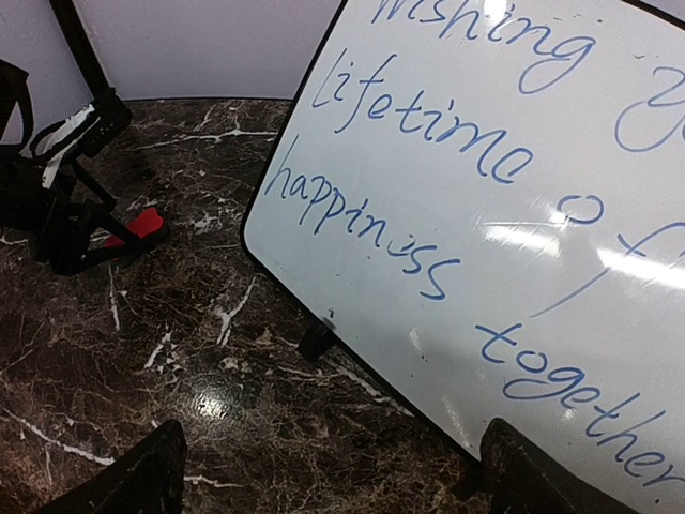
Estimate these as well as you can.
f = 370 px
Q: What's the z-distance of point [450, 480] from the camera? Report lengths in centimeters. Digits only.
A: 21.5
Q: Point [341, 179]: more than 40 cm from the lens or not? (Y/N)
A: N
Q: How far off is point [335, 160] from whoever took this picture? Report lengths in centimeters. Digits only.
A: 25.8
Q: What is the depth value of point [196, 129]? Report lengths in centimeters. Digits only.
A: 48.1
